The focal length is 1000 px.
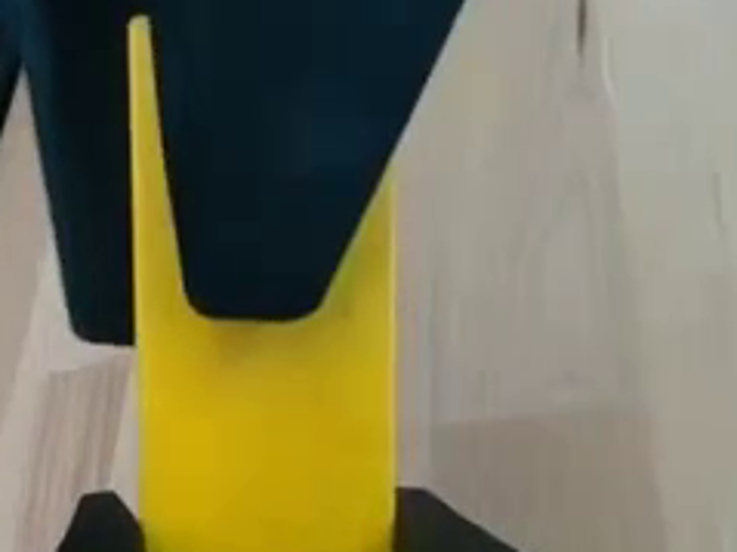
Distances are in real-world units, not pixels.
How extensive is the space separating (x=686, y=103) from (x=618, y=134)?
0.054 ft

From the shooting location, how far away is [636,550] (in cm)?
20.5

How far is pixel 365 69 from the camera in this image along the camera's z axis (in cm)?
8.5

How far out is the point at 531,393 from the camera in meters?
0.235

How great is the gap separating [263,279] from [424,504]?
3.1 centimetres

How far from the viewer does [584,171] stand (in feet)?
0.878

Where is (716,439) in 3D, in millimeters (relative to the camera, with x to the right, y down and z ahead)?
(67, 33, 213)

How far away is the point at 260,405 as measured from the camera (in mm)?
94

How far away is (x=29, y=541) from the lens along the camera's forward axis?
26.6 centimetres

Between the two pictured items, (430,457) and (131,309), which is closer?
(131,309)

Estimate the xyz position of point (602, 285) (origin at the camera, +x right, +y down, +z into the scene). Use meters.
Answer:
(0.052, 0.003, 0.245)

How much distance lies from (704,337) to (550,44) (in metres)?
0.107

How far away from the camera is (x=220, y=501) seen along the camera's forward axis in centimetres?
9.4

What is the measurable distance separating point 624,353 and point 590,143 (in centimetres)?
6.4

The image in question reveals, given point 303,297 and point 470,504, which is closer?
point 303,297

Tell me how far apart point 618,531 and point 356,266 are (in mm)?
134

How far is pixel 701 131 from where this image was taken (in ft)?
0.856

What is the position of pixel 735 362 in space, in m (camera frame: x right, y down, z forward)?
(0.073, 0.018, 0.222)

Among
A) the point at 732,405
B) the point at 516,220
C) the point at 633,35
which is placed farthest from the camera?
the point at 633,35

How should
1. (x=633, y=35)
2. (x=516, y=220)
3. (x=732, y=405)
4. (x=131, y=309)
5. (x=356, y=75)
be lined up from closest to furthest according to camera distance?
(x=356, y=75) < (x=131, y=309) < (x=732, y=405) < (x=516, y=220) < (x=633, y=35)

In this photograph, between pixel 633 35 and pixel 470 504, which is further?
pixel 633 35

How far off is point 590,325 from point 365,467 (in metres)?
0.152

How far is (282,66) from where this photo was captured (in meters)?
0.082
